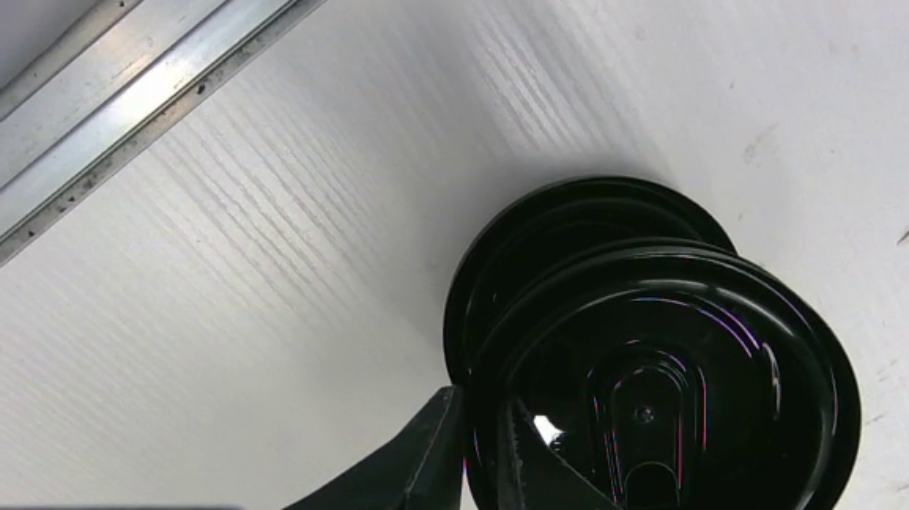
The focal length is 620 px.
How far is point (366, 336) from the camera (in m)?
0.196
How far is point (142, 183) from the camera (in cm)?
16.9
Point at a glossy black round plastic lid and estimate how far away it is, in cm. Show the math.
Location: (667, 367)
Opposite edges: (446, 354), (840, 348)
Apparent size = √((840 − 446)² + (354 − 348)²) = 394 px
True size ≈ 9.8 cm
Depth = focal length × true size ÷ apparent size = 620 × 9.8 ÷ 394 = 15.4 cm
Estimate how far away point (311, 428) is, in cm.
20.9
